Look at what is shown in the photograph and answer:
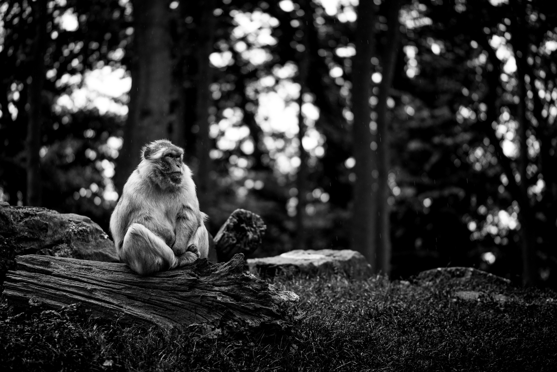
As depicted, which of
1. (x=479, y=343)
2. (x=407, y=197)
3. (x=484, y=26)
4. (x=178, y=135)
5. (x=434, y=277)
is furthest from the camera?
(x=407, y=197)

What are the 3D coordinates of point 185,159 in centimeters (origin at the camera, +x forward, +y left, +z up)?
(2178, 393, 111)

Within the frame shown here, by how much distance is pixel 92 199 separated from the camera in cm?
1803

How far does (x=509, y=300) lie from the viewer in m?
8.19

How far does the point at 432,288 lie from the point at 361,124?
227 inches

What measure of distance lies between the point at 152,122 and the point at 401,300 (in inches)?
231

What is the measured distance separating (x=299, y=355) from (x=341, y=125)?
16.1 meters

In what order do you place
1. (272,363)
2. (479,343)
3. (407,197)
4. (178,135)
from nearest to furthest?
(272,363) < (479,343) < (178,135) < (407,197)

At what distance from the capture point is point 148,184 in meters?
5.96

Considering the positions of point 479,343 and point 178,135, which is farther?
point 178,135

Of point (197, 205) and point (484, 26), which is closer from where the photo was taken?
point (197, 205)

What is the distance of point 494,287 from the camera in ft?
29.5

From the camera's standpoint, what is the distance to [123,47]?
16.2 m

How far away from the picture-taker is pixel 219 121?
21.7 metres

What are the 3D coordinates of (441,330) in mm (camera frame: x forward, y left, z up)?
(6672, -2122, -1867)

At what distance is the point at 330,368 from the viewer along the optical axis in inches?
215

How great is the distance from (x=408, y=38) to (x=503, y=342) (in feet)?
40.4

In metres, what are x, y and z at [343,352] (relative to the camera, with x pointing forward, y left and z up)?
(5.78, -0.73, -1.87)

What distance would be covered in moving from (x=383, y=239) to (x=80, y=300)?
9489mm

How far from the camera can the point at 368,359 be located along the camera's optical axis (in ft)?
18.7

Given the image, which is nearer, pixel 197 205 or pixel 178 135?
pixel 197 205

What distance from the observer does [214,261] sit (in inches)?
325

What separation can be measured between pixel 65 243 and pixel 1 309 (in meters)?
1.71
